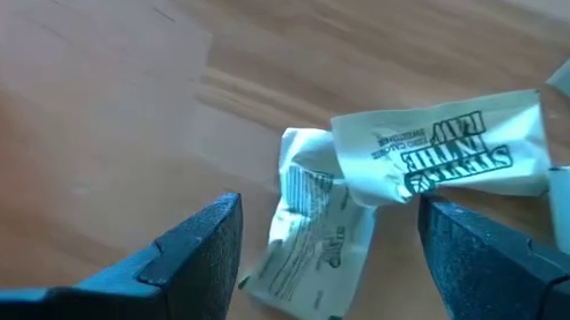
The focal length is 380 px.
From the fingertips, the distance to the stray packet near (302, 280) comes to 2.6 centimeters.
